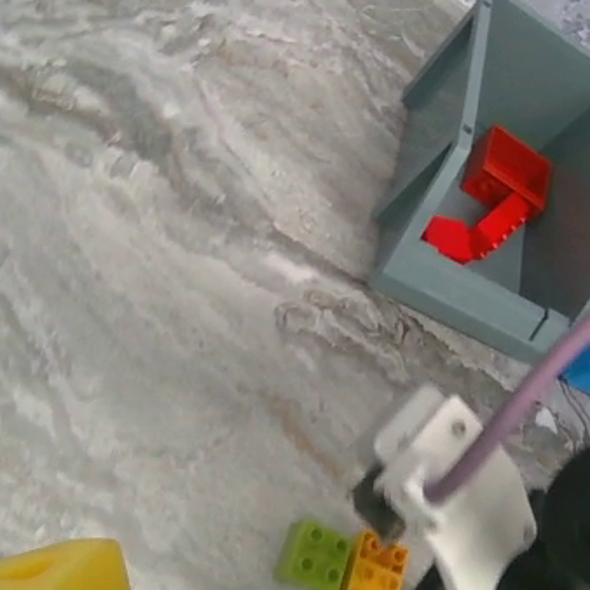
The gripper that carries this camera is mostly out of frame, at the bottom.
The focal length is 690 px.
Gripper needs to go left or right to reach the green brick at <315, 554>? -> Left, judging by the image.
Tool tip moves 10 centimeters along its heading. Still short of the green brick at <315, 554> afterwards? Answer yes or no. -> yes
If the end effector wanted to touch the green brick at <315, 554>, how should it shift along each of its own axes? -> Move 3.6 centimeters to the left, 20.3 centimeters down and 21.0 centimeters forward.
